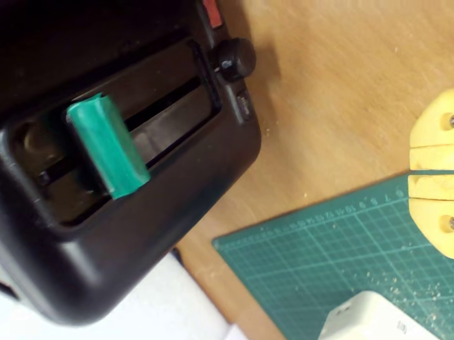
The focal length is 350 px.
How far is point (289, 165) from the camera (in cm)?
42.0
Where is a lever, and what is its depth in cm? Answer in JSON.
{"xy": [238, 58], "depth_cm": 30.2}
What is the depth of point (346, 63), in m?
0.320
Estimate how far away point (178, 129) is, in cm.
27.8
